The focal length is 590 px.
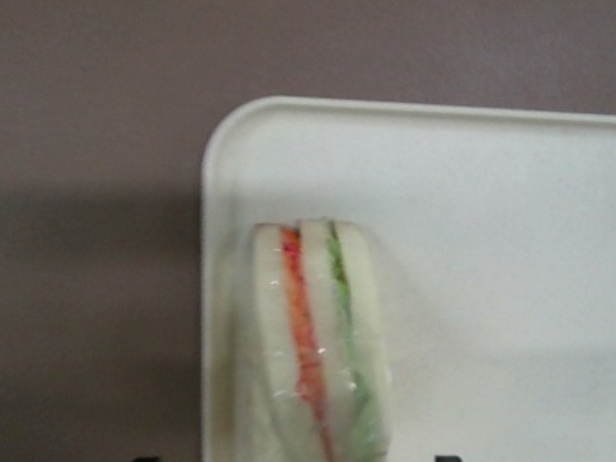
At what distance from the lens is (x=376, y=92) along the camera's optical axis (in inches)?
10.63

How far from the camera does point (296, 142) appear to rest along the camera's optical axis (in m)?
0.273

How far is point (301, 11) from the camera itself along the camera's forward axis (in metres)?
0.268

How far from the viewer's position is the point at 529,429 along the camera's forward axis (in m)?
0.282

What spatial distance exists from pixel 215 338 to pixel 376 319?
81 millimetres

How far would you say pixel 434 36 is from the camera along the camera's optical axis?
0.871 feet

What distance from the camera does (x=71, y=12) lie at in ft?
0.899

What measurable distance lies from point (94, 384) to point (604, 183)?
26.4cm

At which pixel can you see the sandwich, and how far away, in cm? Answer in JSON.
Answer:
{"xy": [322, 393], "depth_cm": 21.8}

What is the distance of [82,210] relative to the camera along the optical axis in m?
0.284

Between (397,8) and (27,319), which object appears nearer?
(397,8)

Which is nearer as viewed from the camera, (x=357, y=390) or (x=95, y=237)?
(x=357, y=390)

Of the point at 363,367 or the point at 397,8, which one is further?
the point at 397,8

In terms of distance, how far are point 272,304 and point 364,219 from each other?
0.062m

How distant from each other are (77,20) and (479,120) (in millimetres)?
186

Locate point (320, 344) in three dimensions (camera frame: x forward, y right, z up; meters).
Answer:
(0.234, 0.006, -0.045)

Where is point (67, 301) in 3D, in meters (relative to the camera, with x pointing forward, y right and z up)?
(0.289, -0.112, -0.033)

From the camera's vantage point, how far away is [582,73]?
264mm
